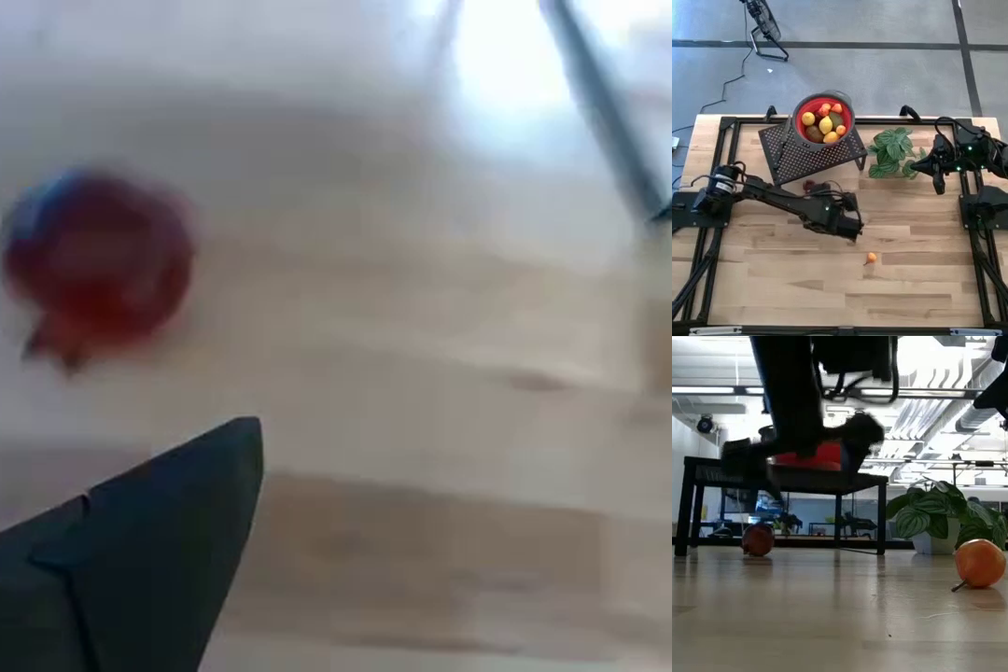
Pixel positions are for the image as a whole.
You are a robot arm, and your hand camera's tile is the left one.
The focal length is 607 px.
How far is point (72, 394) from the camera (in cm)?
17.0
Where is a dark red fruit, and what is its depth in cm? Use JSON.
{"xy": [98, 262], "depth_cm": 14.9}
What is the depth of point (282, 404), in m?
0.18
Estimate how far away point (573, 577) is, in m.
0.19
